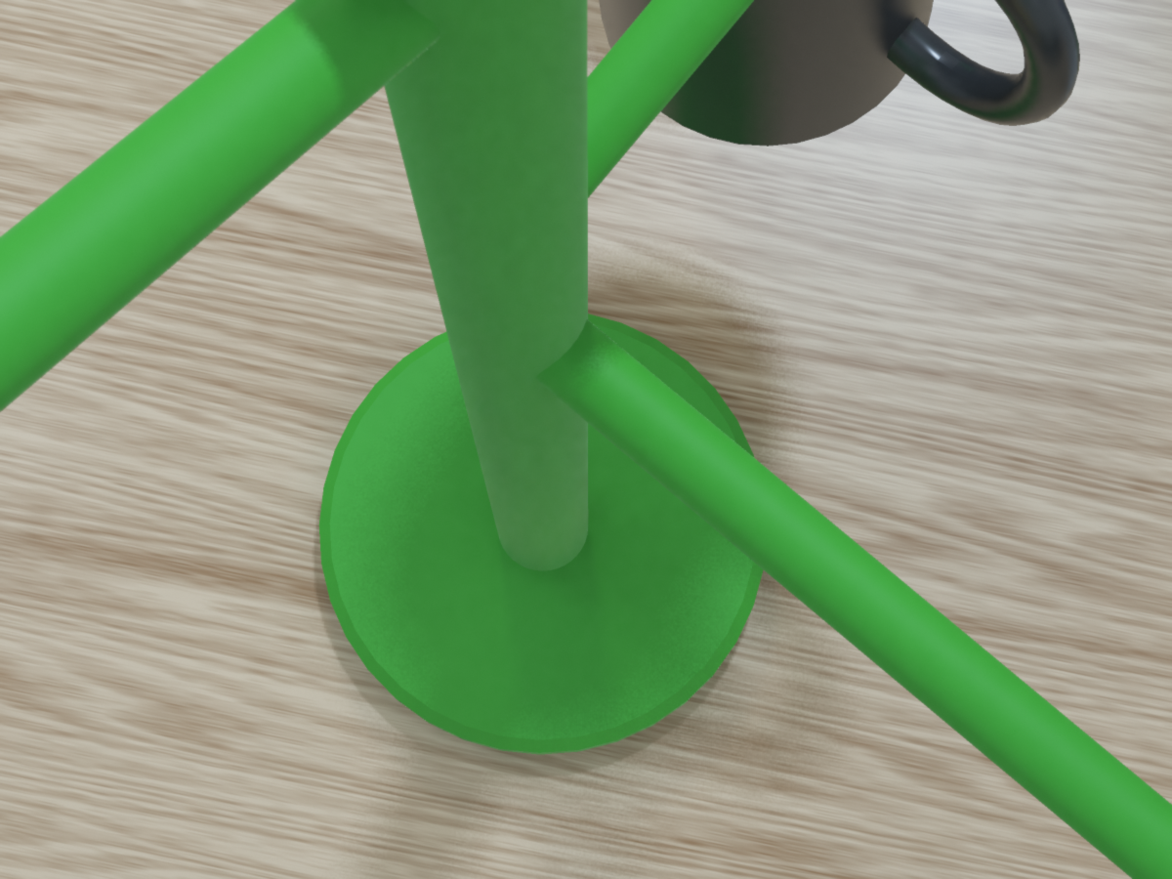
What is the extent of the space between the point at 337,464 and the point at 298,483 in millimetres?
17

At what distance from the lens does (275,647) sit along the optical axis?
65.2 cm

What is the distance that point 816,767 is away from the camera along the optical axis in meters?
0.646

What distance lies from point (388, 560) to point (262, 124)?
0.422m

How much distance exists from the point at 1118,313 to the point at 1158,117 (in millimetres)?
54

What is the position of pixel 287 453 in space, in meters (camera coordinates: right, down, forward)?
(-0.077, 0.004, 0.660)

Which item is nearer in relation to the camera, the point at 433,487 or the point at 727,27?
the point at 727,27

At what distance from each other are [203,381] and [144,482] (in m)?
0.030

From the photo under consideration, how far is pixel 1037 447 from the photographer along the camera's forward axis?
66.0 cm

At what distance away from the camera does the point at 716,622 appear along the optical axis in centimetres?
63.9

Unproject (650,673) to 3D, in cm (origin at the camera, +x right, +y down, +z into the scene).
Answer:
(1.6, 5.8, 63.6)

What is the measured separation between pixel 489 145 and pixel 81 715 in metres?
0.405

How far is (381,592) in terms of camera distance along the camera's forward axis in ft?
2.100

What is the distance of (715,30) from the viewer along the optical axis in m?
0.353

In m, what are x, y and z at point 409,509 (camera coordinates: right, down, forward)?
(-0.044, 0.018, 0.644)

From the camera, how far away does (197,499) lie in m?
0.658

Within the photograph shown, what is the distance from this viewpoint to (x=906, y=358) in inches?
26.16

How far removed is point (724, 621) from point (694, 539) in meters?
0.022

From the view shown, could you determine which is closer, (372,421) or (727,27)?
(727,27)

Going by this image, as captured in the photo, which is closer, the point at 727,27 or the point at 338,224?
the point at 727,27

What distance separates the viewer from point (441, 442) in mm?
647
